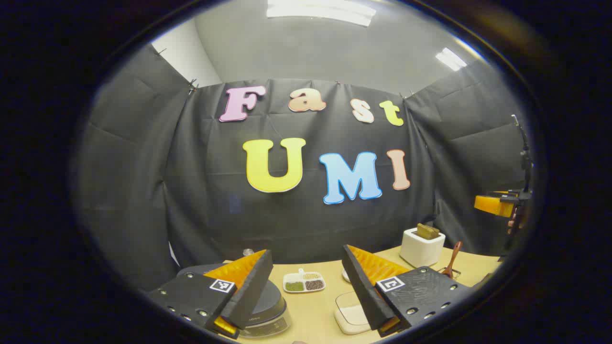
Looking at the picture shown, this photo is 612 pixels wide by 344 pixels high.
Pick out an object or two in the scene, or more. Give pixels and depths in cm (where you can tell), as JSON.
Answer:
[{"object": "dark rice cooker", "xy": [270, 311]}, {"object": "white chopstick holder", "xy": [421, 245], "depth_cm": 43.7}]

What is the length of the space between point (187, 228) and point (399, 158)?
4.725ft

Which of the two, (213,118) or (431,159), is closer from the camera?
(213,118)

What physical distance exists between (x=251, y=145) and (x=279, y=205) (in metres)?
0.41

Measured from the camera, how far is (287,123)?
87.2 centimetres

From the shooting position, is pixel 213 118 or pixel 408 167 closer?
pixel 213 118

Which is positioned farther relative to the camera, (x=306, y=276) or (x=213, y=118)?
(x=213, y=118)

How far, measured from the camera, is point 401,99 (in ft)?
3.33

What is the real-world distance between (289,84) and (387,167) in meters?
0.95

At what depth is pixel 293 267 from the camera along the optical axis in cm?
65.9

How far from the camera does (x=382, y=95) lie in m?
0.99

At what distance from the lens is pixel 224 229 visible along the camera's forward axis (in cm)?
69.3

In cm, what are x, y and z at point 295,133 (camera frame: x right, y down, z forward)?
(-6.2, -28.1, 86.9)

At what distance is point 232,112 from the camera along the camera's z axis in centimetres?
83.8

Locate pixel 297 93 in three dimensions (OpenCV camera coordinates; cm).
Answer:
(-5.8, -63.5, 90.2)

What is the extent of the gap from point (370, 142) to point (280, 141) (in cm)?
56.6

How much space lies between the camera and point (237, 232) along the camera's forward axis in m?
0.71

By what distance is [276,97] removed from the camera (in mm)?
892
